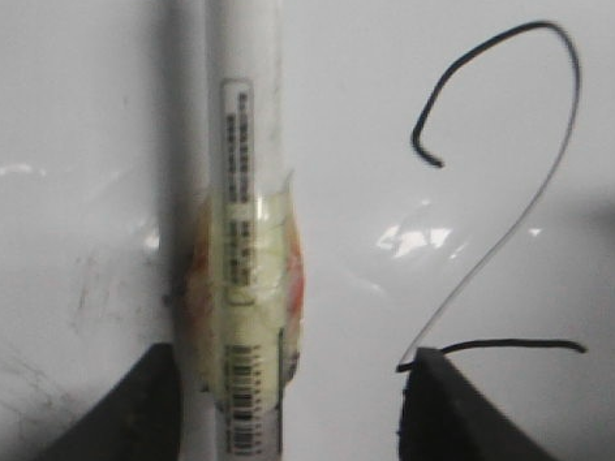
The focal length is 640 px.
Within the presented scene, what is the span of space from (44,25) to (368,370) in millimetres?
112

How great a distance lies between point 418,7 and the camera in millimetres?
159

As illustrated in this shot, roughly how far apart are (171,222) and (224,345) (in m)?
0.033

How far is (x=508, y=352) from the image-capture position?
0.195 metres

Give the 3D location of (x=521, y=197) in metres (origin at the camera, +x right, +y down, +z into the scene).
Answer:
(0.062, -0.010, 0.187)

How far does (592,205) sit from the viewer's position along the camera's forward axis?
7.98 inches

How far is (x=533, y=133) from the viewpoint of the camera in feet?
0.607

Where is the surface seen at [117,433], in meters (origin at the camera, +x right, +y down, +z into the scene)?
(-0.024, 0.025, 0.081)

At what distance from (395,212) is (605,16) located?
91 mm

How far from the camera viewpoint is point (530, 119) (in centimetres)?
18.4

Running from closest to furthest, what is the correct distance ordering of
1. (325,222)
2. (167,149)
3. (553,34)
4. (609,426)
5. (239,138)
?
(239,138) → (167,149) → (325,222) → (553,34) → (609,426)

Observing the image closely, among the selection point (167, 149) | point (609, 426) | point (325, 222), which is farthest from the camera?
point (609, 426)

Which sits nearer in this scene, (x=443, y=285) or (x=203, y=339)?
(x=203, y=339)

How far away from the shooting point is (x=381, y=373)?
173 mm

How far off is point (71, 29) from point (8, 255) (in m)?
0.046

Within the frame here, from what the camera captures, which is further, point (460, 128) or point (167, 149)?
point (460, 128)

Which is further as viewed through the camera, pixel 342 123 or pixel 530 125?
pixel 530 125

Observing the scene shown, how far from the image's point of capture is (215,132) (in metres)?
0.113

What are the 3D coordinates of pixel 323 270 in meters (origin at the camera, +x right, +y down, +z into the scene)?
(0.004, 0.010, 0.159)

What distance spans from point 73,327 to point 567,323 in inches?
5.86

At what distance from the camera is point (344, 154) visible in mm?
156

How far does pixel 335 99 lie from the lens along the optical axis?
153 millimetres
